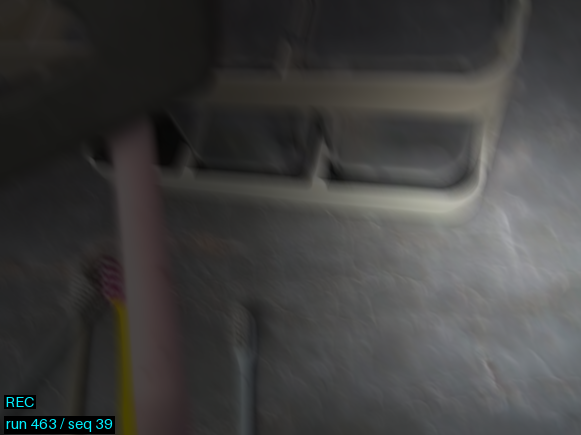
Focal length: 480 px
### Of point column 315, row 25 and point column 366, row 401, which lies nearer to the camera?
point column 315, row 25

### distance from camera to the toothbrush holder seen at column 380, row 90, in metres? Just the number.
0.177

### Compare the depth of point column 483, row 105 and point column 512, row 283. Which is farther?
point column 512, row 283

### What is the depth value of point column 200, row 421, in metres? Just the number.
0.235

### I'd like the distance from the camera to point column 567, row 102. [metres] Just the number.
0.270

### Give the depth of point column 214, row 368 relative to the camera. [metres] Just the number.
0.244

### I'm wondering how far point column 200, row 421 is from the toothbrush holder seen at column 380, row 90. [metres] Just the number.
0.166

